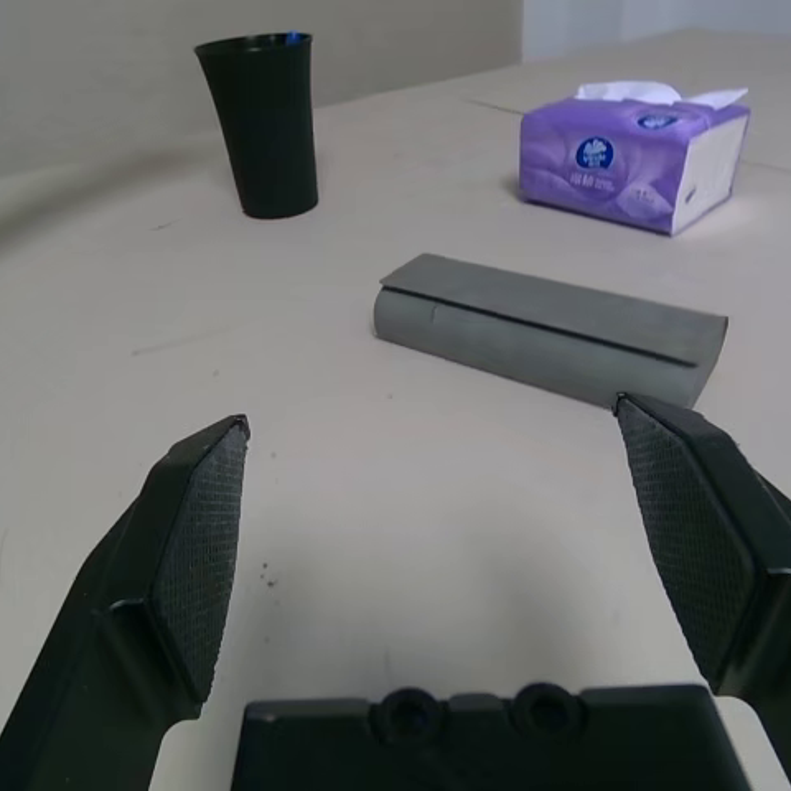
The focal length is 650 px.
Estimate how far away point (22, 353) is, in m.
0.355
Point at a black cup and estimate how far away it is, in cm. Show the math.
Pixel: (257, 74)
Edges: (252, 37), (267, 218)
Size in pixels = √((267 − 252)² + (218 − 37)²) = 182 px
True size ≈ 12.8 cm
Distance from the camera = focal length × true size / size in pixels = 650 × 12.8 / 182 = 45.7 cm
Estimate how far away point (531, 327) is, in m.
0.287
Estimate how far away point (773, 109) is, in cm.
62.8
